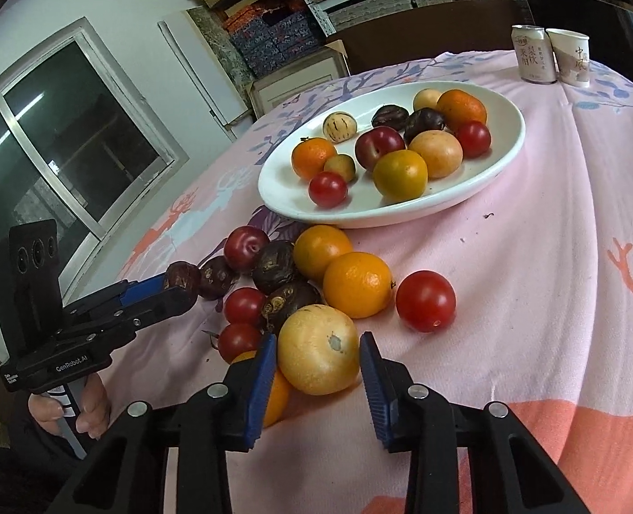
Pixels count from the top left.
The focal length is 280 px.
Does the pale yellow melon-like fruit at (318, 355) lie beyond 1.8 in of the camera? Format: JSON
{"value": true}

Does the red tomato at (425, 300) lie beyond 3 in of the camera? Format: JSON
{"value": true}

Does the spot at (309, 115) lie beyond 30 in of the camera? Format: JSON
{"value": false}

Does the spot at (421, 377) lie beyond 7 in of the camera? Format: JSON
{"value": false}

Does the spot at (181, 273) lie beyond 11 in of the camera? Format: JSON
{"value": false}

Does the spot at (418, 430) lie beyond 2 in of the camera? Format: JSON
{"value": true}

